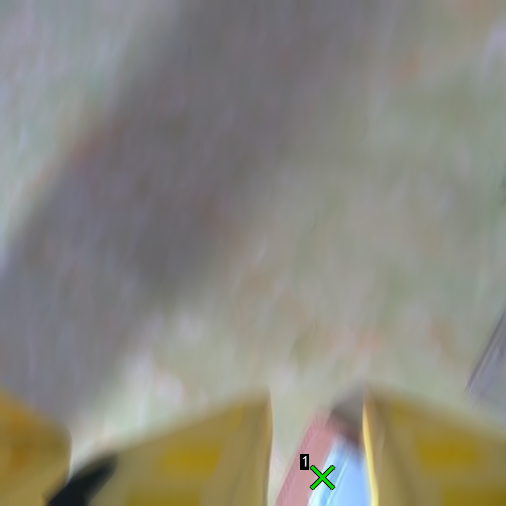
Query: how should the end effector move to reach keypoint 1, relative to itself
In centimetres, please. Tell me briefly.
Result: Estimate: 0 centimetres right, 7 centimetres down and 4 centimetres forward.
